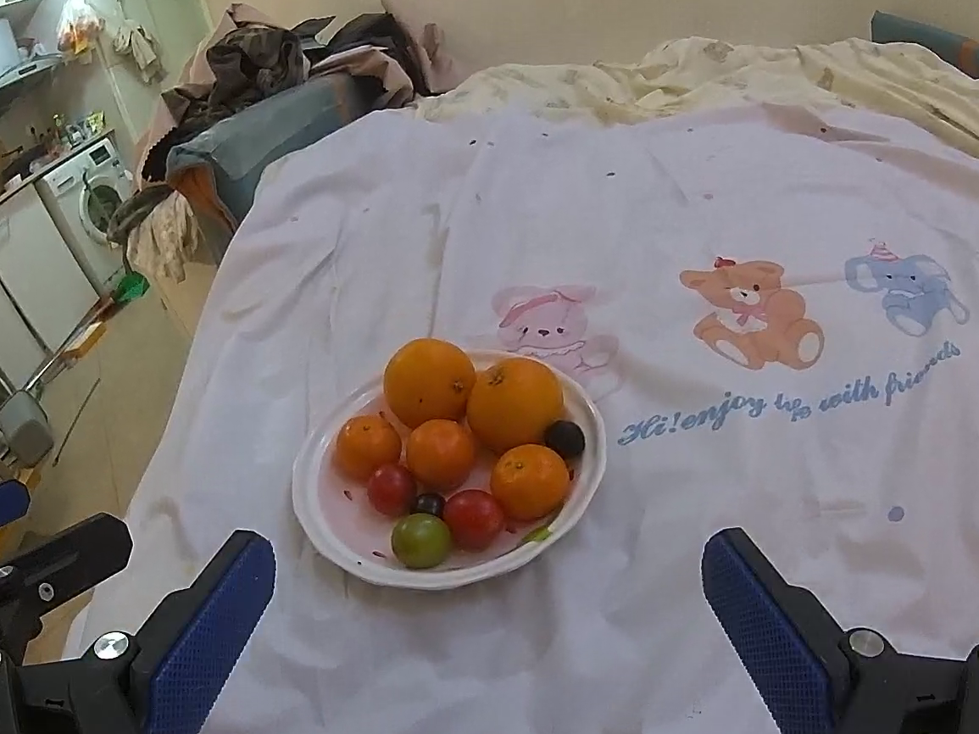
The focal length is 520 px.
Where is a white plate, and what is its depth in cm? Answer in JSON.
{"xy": [322, 501], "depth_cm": 31.4}
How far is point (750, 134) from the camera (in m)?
0.64
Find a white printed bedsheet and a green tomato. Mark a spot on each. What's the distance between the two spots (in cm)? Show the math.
White printed bedsheet: pixel (677, 586), depth ≈ 23.8 cm
Green tomato: pixel (421, 541), depth ≈ 27.0 cm
Gap in the image plane ≈ 13.2 cm
Depth gap = 27.0 - 23.8 = 3.2 cm
Distance = sqrt(gap in the image plane^2 + depth gap^2) = sqrt(13.2^2 + 3.2^2) = 13.6 cm
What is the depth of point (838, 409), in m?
0.29
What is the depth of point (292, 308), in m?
0.49
